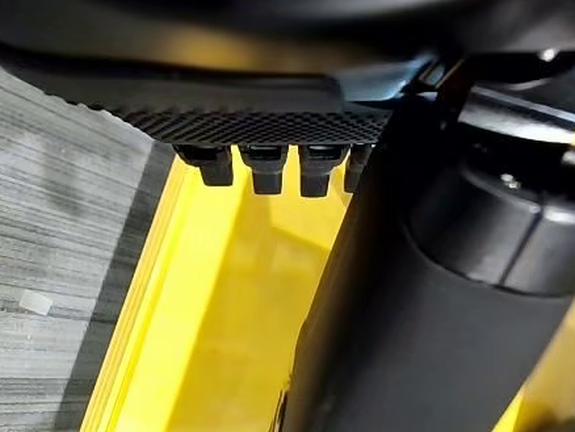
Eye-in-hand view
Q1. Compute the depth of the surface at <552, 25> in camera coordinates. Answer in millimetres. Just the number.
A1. 47

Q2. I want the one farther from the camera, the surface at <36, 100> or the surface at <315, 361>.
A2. surface at <36, 100>

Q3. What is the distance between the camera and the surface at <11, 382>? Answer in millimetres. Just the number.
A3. 602

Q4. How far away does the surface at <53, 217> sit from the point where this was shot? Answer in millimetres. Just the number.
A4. 605

